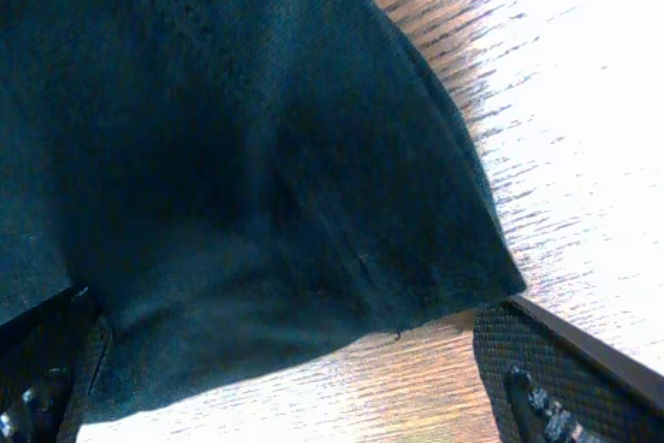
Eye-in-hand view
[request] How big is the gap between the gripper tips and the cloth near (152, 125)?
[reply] 0.054m from the fingertips.
